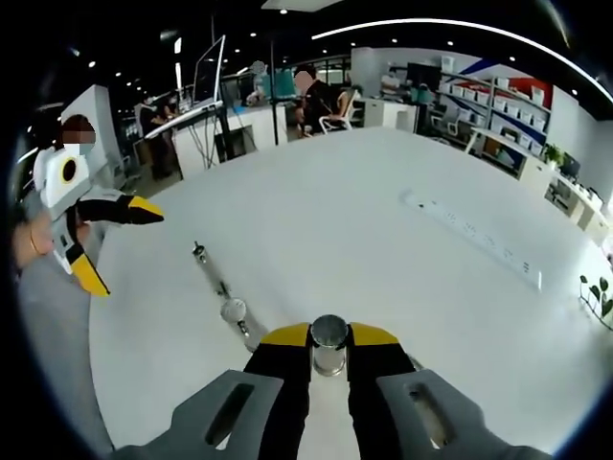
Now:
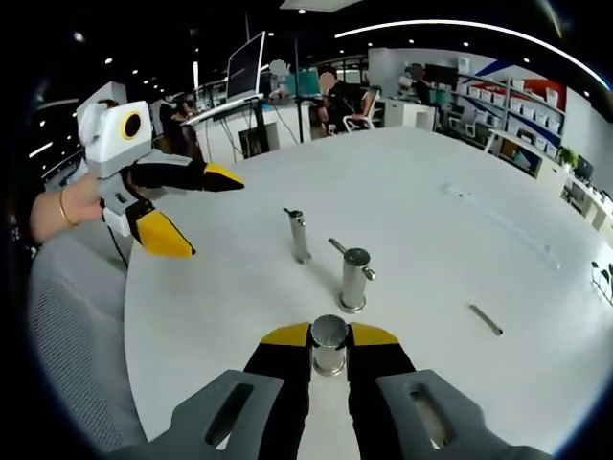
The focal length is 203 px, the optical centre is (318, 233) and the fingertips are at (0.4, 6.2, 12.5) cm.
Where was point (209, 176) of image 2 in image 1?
[133, 211]
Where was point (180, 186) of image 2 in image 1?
[114, 220]
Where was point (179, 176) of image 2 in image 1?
[111, 211]
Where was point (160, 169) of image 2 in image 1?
[97, 204]
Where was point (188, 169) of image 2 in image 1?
[116, 204]
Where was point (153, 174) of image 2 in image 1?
[93, 209]
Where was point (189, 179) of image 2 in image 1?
[119, 213]
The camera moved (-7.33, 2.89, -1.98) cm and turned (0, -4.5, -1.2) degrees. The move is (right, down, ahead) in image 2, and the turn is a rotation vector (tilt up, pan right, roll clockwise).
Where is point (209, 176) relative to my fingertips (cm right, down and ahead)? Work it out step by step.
Match in image 1: (133, 211)
Lens distortion: too large to triangulate
Depth by eye ≈ 18.4 cm
Right of the camera ≈ -11.4 cm
Down from the camera ≈ -5.9 cm
From the fingertips = (right, down, depth) − fingertips = (-11.4, -5.9, 18.4) − (0.4, 6.2, 12.5) = (-11.8, -12.1, 5.9) cm
Between the fingers? no
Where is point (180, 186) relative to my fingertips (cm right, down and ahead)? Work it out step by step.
Match in image 1: (114, 220)
Lens distortion: too large to triangulate
Depth by eye ≈ 17.6 cm
Right of the camera ≈ -14.7 cm
Down from the camera ≈ -5.0 cm
From the fingertips = (right, down, depth) − fingertips = (-14.7, -5.0, 17.6) − (0.4, 6.2, 12.5) = (-15.1, -11.2, 5.1) cm
Between the fingers? no
